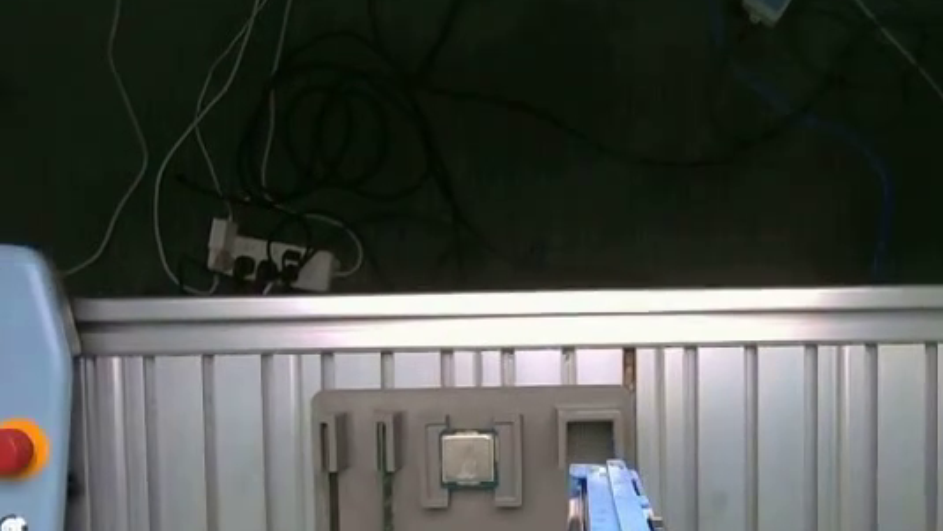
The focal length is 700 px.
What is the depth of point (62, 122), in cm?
129.5
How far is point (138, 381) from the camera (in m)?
0.457
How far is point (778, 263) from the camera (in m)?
1.269
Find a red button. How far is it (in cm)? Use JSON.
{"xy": [18, 450], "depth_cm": 41.0}
